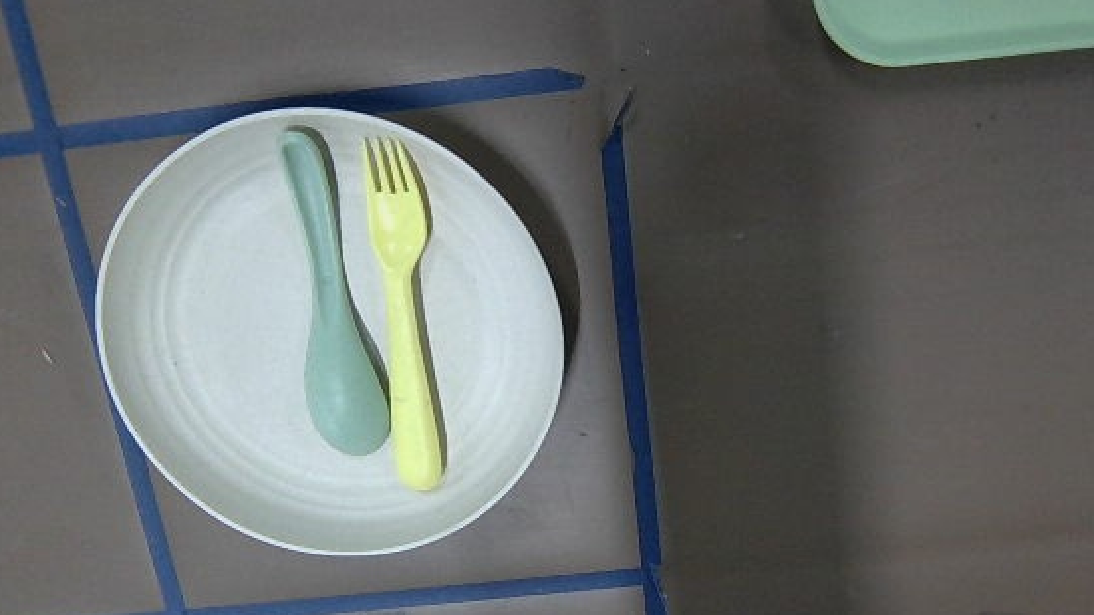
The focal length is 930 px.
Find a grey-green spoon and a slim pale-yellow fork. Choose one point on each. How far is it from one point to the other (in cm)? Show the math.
Grey-green spoon: pixel (348, 409), depth: about 42.2 cm
Slim pale-yellow fork: pixel (394, 187), depth: about 39.0 cm
Difference across the image: about 10.0 cm
Depth difference = 42.2 - 39.0 = 3.2 cm
Total distance = sqrt(difference across the image^2 + depth difference^2) = sqrt(10.0^2 + 3.2^2) = 10.5 cm
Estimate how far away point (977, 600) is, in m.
0.46
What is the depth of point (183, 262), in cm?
40.9
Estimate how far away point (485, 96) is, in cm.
39.2
